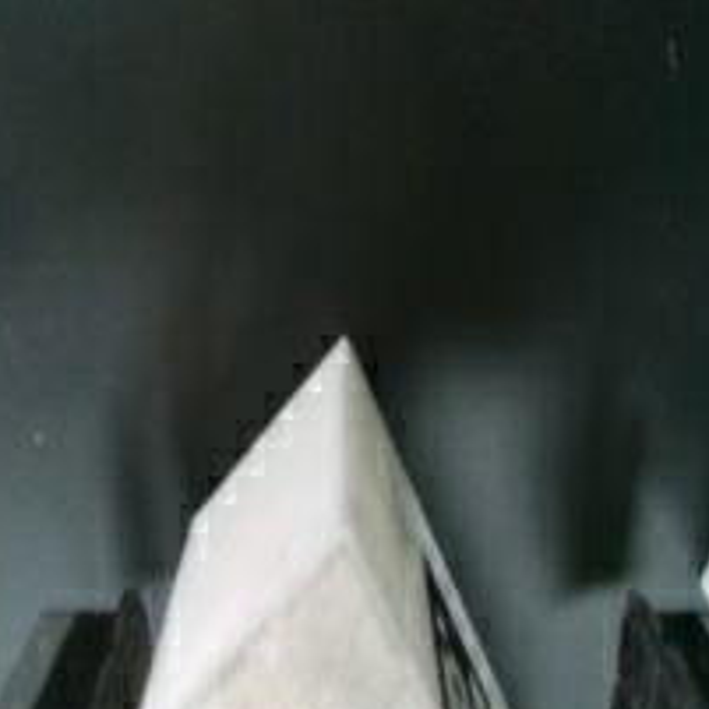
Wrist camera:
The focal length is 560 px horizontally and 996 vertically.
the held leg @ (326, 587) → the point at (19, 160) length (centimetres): 5
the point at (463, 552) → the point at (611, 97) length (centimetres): 4
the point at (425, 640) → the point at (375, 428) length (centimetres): 2
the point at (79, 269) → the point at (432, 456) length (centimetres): 5
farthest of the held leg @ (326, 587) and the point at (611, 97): point at (611, 97)
